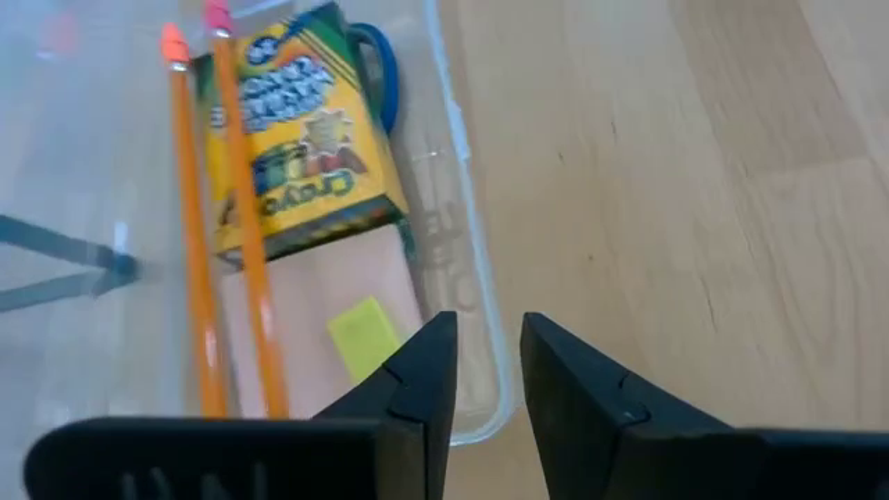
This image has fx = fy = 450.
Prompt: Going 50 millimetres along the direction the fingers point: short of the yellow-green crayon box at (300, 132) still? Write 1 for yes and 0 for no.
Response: 1

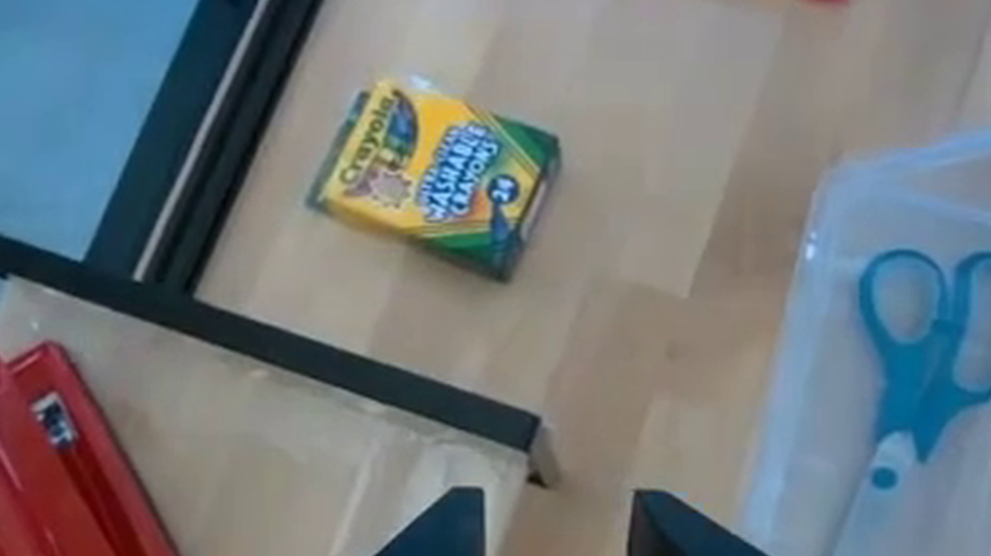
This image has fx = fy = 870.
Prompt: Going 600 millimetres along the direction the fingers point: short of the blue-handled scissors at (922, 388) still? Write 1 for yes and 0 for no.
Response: 0

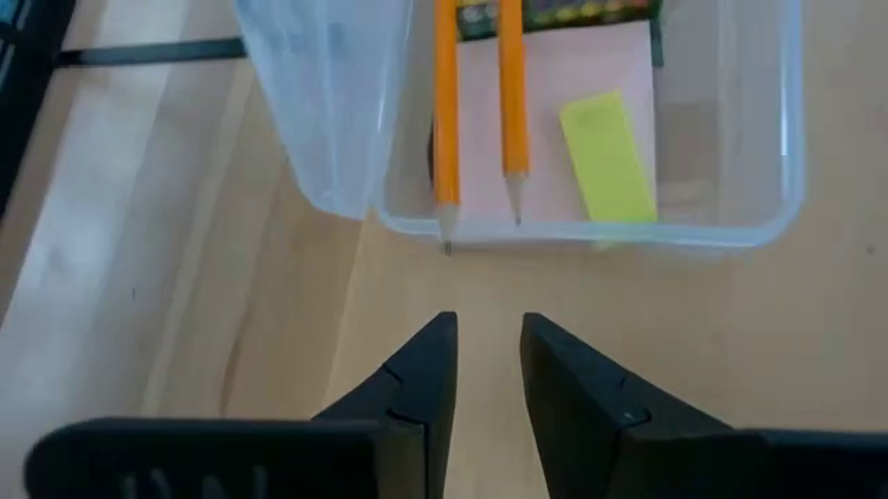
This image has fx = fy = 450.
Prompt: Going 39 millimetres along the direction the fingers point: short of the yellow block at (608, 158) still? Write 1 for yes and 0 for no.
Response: 1

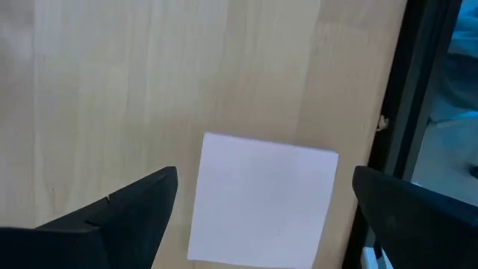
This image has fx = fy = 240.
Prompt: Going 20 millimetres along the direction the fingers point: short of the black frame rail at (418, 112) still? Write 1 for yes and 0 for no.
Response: 1

